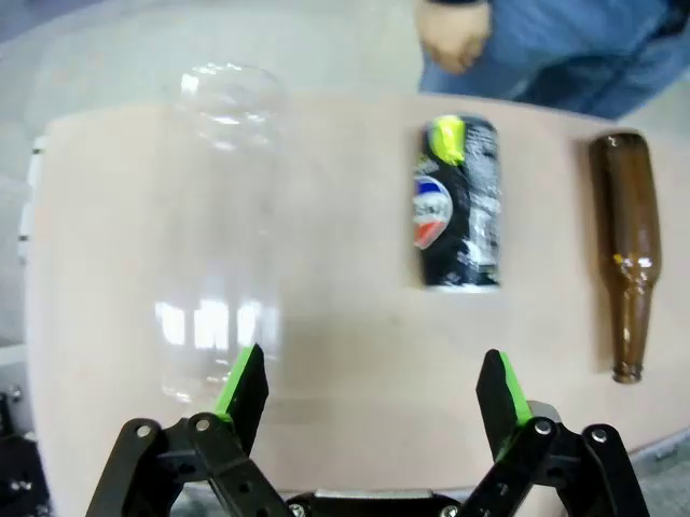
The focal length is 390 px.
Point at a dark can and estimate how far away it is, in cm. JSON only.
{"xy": [456, 171], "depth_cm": 23.0}
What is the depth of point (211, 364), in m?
0.27
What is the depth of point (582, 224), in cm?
27.3
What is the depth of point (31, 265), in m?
0.27
